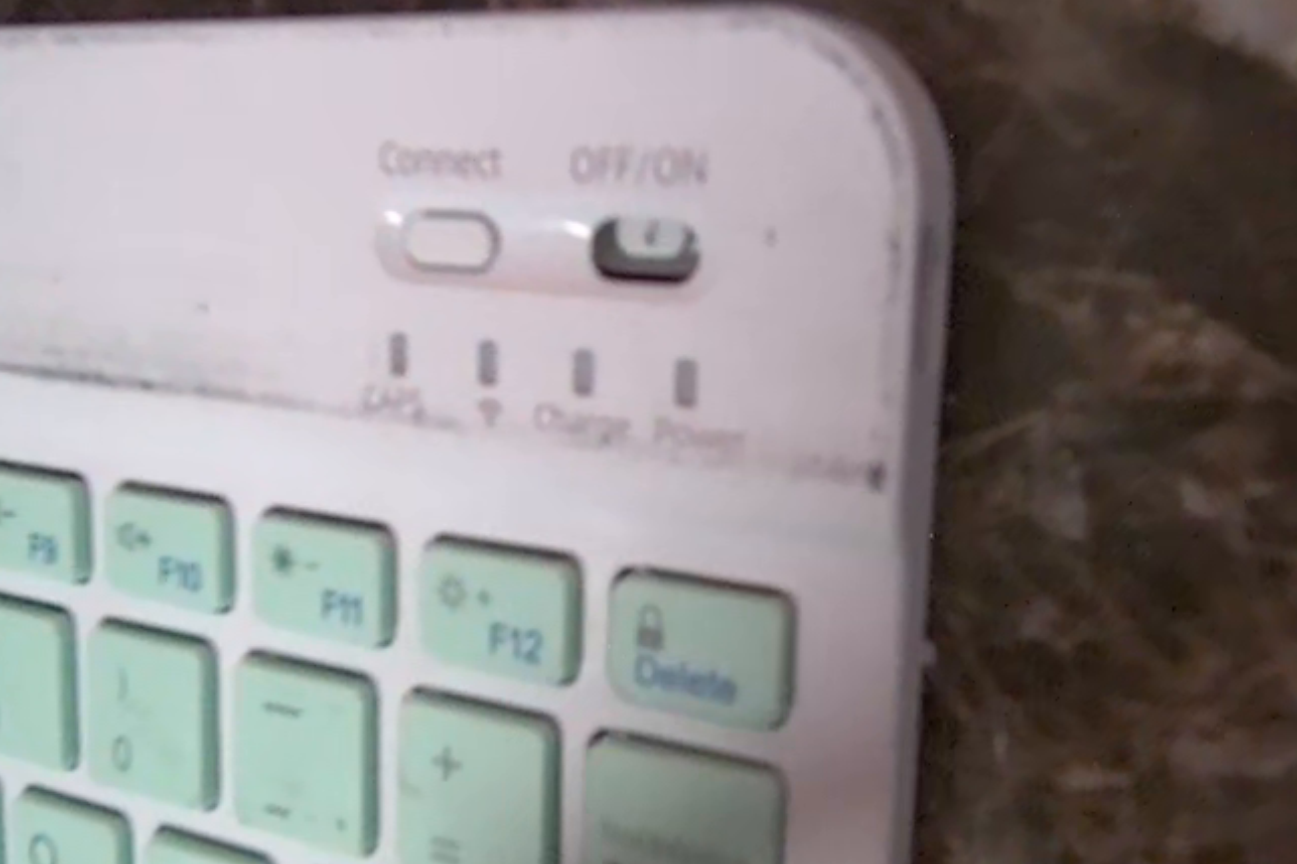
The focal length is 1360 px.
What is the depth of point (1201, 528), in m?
0.088
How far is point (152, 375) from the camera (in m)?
0.111
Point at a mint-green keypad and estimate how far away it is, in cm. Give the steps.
Position in the image: (303, 717)
Opposite edges: (303, 663), (303, 844)
Size in pixels = 844 − 663 = 181 px
Physical size ≈ 1.4 cm
Depth = focal length × physical size ÷ size in pixels = 1360 × 1.4 ÷ 181 = 10.5 cm
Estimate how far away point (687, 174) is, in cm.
9.0
